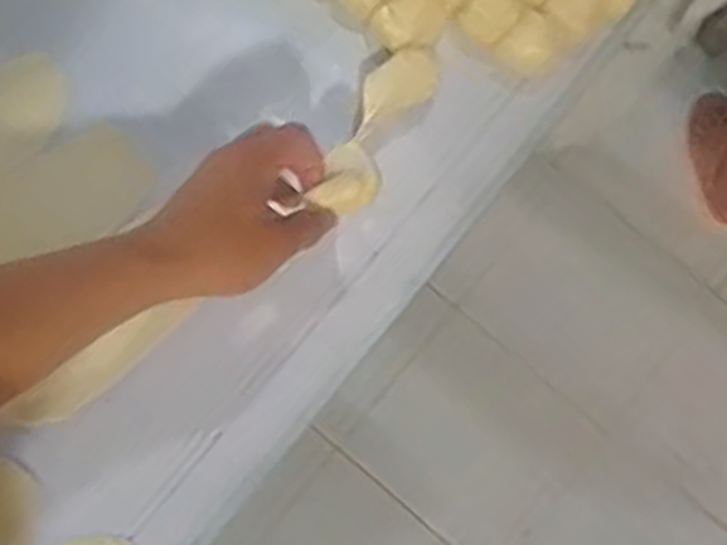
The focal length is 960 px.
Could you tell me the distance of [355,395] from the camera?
58.43 inches

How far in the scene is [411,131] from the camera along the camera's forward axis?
0.710 metres

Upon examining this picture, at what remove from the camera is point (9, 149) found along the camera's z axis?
655mm

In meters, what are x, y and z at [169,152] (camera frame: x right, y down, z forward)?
(-0.140, -0.086, 0.684)

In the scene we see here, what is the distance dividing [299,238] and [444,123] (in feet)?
0.719

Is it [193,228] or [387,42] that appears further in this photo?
[387,42]

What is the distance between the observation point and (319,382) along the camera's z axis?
637 mm

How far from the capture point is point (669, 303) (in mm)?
1704

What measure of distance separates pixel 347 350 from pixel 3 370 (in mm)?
257

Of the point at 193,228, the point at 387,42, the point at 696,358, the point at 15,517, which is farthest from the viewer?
the point at 696,358

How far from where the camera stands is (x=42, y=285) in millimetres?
458

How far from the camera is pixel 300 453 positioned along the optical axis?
1387 mm

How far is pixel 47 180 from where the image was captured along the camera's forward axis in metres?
0.656

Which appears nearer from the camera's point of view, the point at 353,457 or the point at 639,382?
the point at 353,457

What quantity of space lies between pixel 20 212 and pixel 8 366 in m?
0.219

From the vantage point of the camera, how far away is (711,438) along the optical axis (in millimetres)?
1644

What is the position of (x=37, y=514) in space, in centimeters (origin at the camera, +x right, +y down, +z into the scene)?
(-20.1, 14.9, 56.6)

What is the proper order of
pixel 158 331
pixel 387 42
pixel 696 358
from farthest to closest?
pixel 696 358
pixel 387 42
pixel 158 331

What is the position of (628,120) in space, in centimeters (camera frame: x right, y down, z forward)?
(43.1, -24.8, 166.3)

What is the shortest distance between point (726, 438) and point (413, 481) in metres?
0.545

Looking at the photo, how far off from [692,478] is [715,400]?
140 mm

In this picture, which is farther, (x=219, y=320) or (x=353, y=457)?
(x=353, y=457)

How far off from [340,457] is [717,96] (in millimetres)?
961
